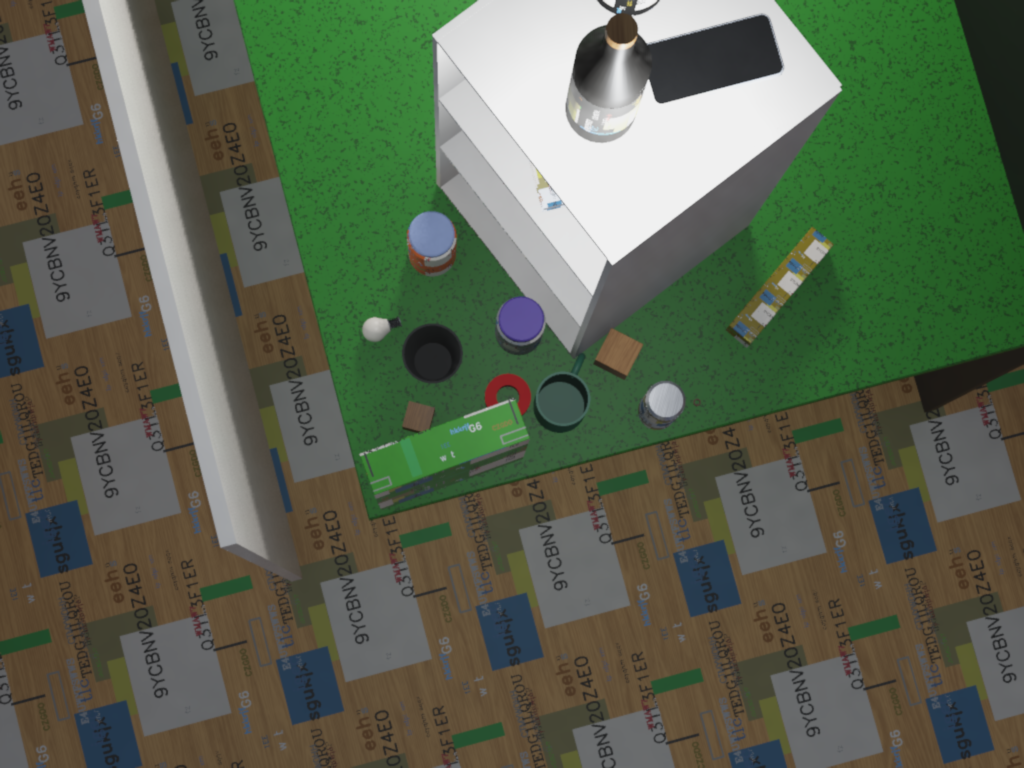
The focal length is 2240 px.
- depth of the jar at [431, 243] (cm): 296
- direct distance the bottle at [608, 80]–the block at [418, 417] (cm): 97
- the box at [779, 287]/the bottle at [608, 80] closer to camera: bottle
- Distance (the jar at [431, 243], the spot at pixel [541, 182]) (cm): 40
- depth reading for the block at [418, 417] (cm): 304
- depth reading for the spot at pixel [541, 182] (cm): 259
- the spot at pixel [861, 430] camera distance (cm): 398
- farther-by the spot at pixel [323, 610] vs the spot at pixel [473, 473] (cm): 90
